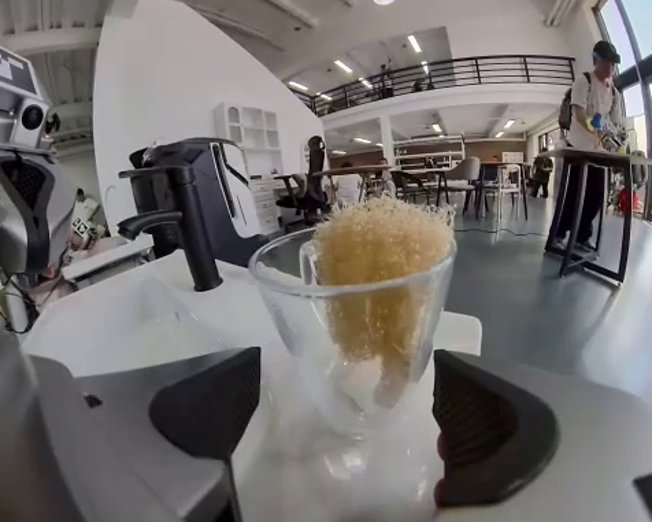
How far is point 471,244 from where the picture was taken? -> 149 cm
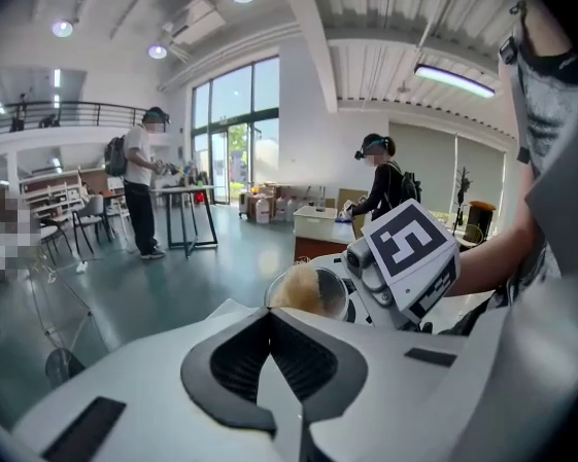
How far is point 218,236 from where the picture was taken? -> 218 cm
